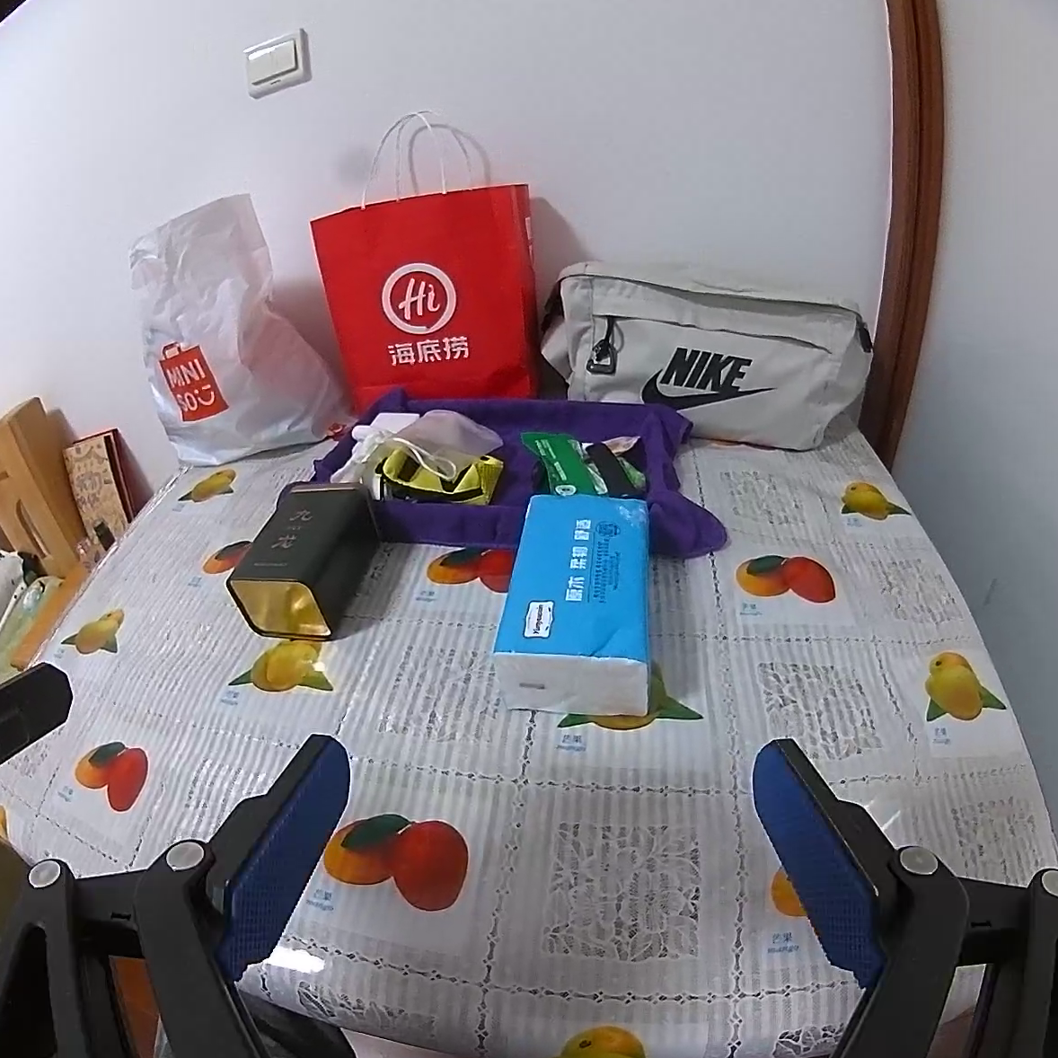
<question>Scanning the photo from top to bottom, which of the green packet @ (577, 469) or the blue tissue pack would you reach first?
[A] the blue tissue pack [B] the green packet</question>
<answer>[B]</answer>
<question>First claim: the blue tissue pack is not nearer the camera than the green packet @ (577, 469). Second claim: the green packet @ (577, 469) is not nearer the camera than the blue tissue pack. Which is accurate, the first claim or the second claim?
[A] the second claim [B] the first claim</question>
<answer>[A]</answer>
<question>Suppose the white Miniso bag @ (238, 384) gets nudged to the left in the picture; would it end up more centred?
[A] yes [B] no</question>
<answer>[B]</answer>
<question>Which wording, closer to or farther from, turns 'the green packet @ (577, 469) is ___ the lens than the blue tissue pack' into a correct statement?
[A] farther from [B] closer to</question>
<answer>[A]</answer>
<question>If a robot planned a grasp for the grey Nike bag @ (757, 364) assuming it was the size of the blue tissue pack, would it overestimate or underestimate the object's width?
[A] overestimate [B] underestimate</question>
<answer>[B]</answer>
